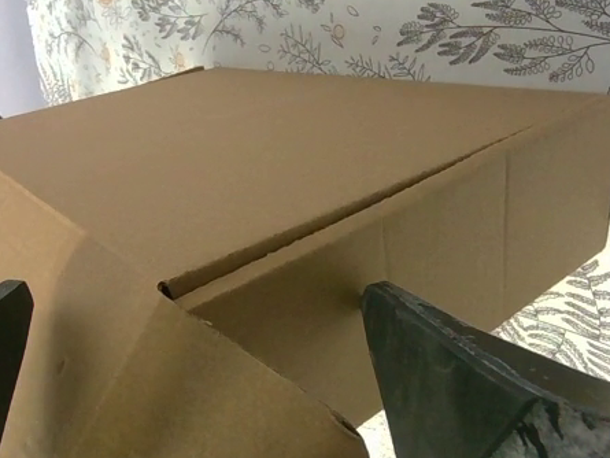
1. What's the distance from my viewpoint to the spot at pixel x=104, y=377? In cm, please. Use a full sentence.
The z-distance from the camera to the spot at pixel x=104, y=377 is 12.0 centimetres.
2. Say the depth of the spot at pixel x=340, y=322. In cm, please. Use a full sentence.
In this image, the depth of the spot at pixel x=340, y=322 is roughly 15.2 centimetres.
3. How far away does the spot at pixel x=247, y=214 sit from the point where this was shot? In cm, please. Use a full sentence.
Looking through the camera, the spot at pixel x=247, y=214 is about 14.9 centimetres away.
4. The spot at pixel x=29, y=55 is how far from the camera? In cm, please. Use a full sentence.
The spot at pixel x=29, y=55 lies at roughly 74.0 centimetres from the camera.
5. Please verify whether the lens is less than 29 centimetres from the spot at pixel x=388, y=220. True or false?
true
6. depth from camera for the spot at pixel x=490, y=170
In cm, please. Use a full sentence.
In this image, the depth of the spot at pixel x=490, y=170 is roughly 18.2 centimetres.
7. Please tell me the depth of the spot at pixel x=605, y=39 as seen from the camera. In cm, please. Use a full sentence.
The camera sees the spot at pixel x=605, y=39 at a depth of 22.4 centimetres.
